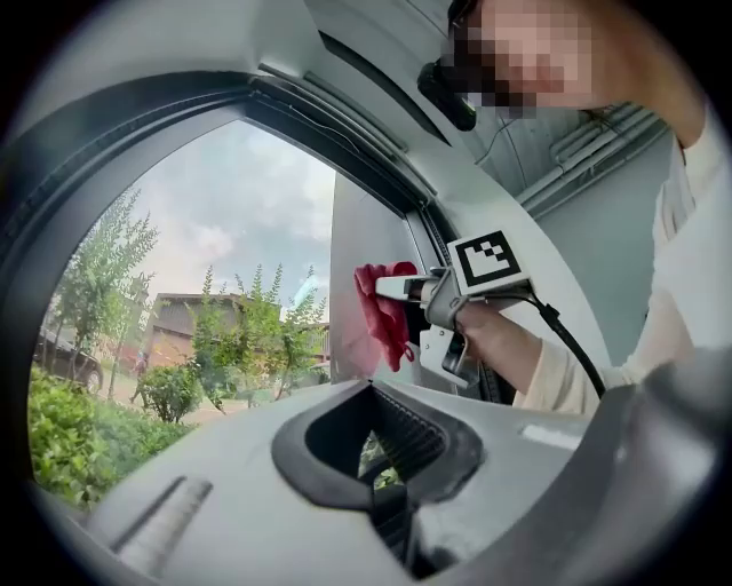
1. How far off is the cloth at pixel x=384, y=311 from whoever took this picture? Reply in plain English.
I'd say 24.5 cm.
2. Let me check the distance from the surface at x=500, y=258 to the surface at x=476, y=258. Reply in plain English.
I'd say 2.3 cm.
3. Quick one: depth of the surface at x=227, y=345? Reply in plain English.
Looks like 166.7 cm.
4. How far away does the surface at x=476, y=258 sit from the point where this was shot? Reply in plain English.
It's 15.0 cm away.
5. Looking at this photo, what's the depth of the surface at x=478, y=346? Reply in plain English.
It's 15.9 cm away.
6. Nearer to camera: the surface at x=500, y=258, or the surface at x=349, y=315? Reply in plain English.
The surface at x=500, y=258.
